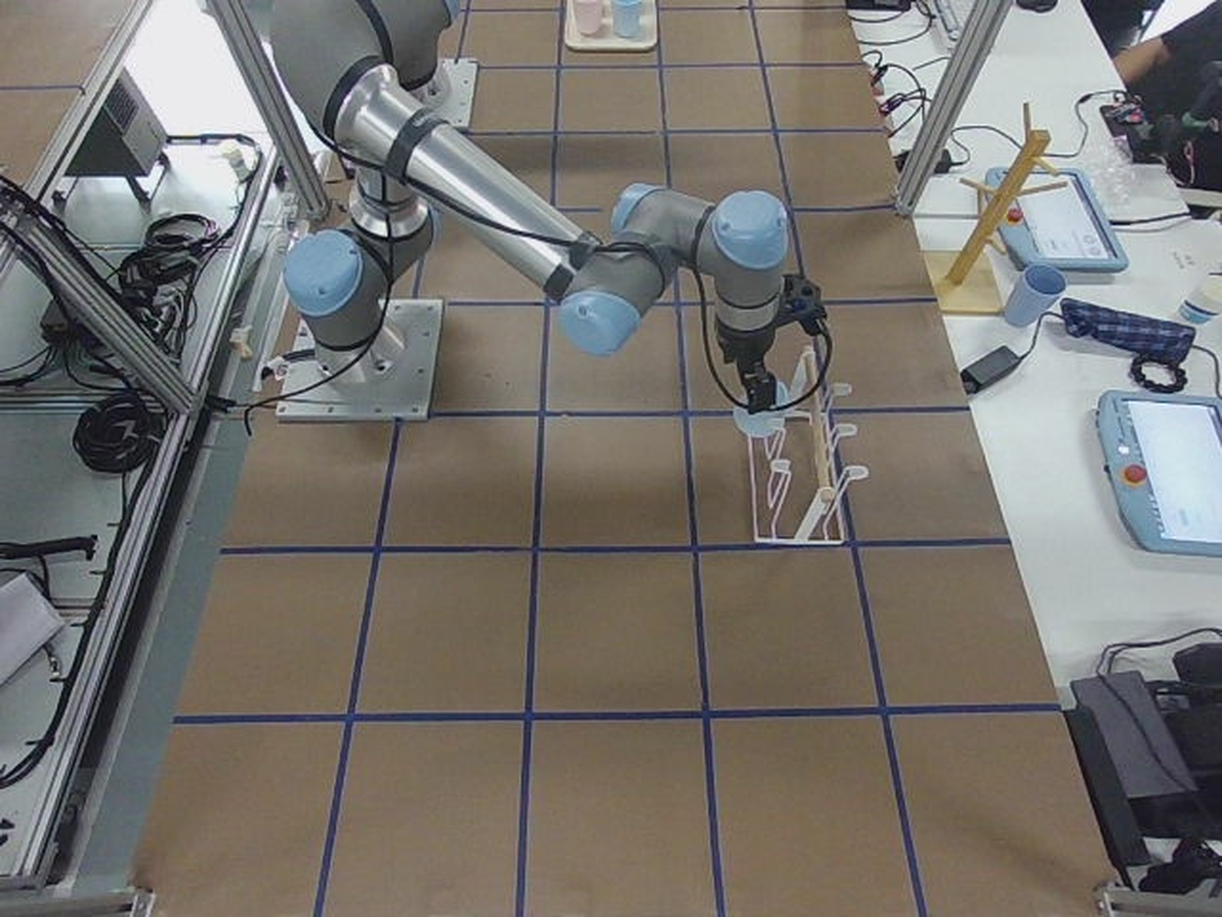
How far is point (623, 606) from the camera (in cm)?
101.6
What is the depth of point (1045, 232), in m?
1.440
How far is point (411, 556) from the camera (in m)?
1.054
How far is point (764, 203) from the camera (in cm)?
72.3
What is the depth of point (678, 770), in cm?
90.8
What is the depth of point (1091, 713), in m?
0.932
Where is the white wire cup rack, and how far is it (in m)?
(797, 480), 1.107 m
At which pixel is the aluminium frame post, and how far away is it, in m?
(978, 33), 1.103 m
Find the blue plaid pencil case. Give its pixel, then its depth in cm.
(1093, 323), 131.9 cm
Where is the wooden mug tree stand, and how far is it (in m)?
(970, 279), 1.397 m
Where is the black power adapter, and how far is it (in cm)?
(988, 369), 127.9 cm
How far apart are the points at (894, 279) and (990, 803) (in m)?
0.872
